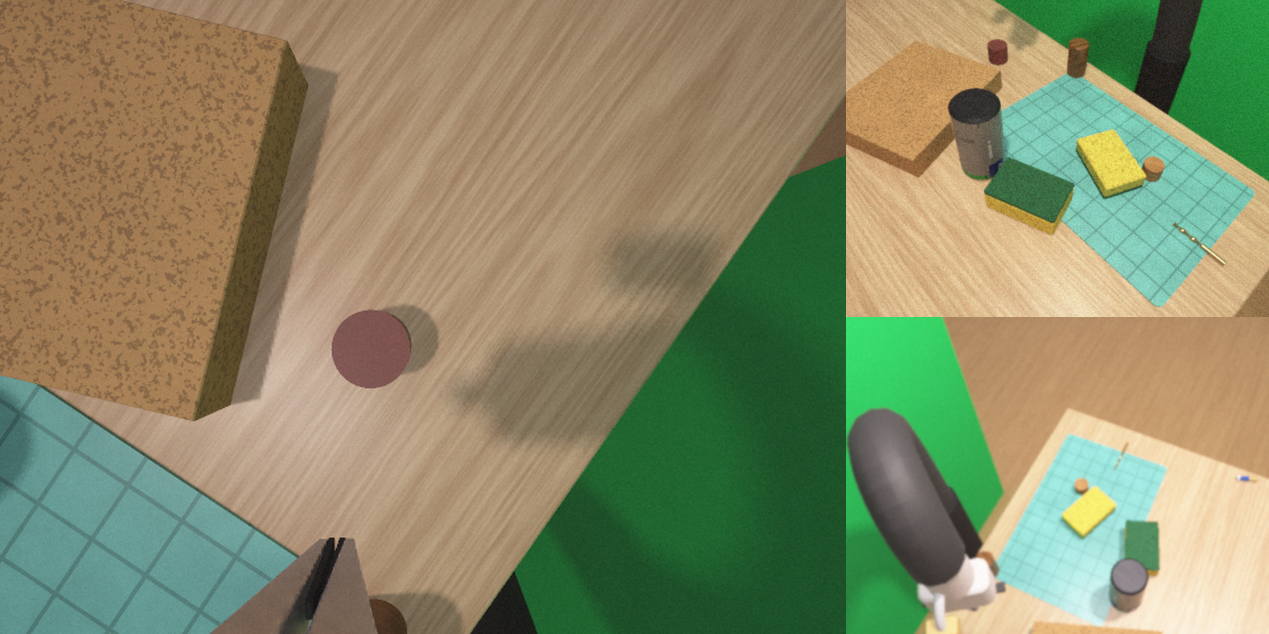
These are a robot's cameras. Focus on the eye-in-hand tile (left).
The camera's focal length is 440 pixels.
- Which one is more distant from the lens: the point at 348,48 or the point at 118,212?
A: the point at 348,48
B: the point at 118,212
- A
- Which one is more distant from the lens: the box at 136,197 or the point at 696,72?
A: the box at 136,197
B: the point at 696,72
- B
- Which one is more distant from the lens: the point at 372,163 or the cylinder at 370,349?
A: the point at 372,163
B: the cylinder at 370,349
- A
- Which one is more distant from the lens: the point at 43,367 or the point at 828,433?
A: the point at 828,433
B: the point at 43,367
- A
